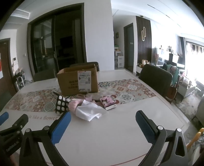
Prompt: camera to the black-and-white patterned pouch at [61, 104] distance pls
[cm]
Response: Close to 32.4 centimetres.

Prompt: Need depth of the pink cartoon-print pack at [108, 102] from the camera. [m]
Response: Looks like 0.359 metres.

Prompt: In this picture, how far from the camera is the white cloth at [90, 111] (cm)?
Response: Approximately 29.7 centimetres.

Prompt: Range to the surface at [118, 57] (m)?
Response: Looks like 3.570 metres.

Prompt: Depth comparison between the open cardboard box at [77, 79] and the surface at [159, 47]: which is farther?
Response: The surface at [159, 47] sits farther back.

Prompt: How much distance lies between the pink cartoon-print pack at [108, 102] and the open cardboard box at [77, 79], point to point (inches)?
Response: The distance is about 8.4 inches.

